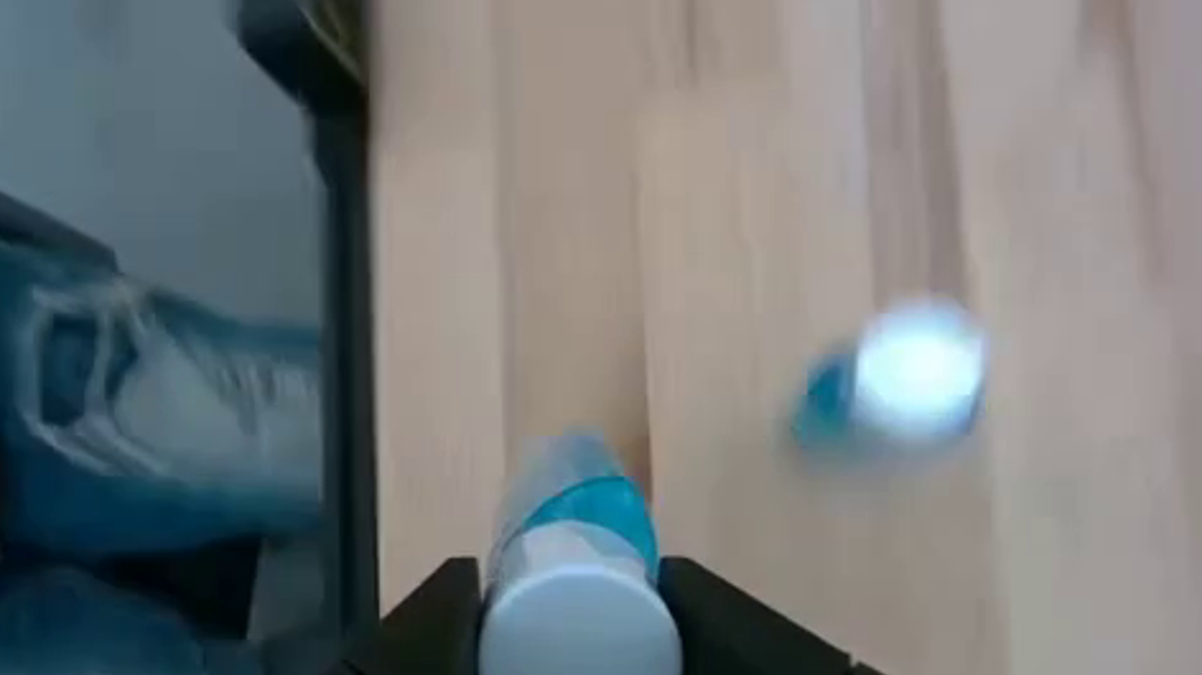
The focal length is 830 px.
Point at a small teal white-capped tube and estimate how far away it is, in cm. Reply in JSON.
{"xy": [576, 612], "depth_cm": 8.6}
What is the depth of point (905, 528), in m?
0.23
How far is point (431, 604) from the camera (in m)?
0.09
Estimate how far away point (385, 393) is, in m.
0.27
